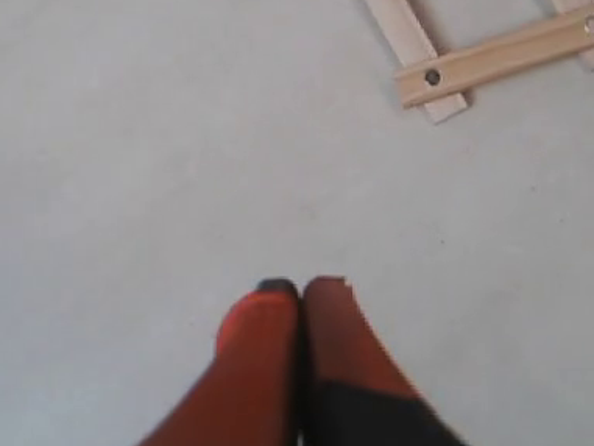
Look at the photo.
camera to point (35, 198) distance pls Answer: 384 millimetres
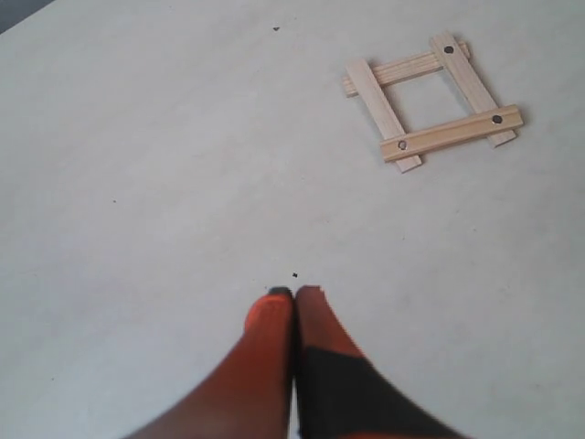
camera to point (211, 156) distance pls Answer: 405 millimetres
